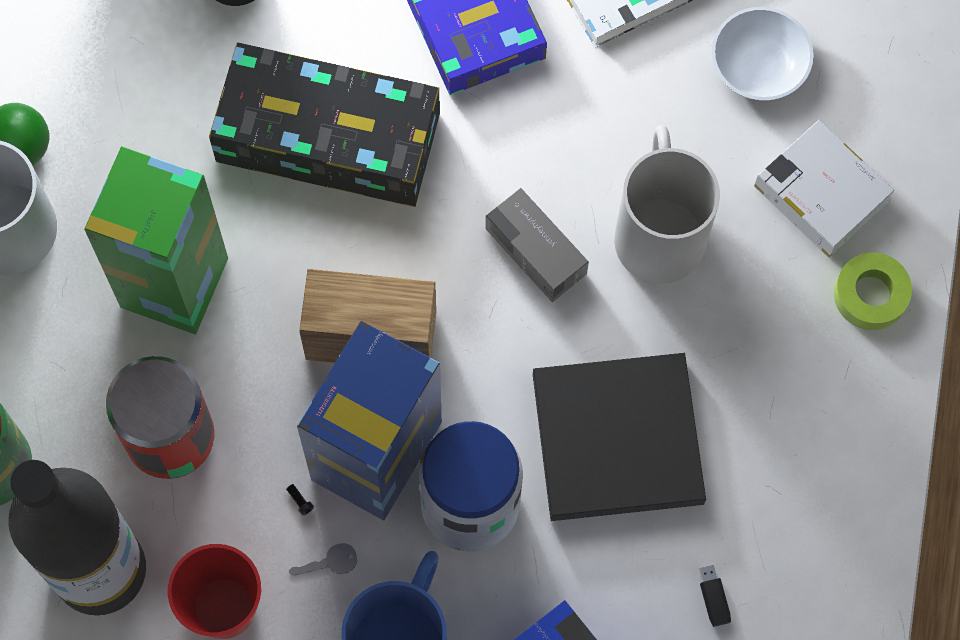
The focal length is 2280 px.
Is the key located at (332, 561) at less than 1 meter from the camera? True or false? False
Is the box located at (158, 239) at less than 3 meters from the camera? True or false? True
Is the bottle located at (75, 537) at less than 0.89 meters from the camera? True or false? False
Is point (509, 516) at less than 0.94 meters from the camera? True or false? False
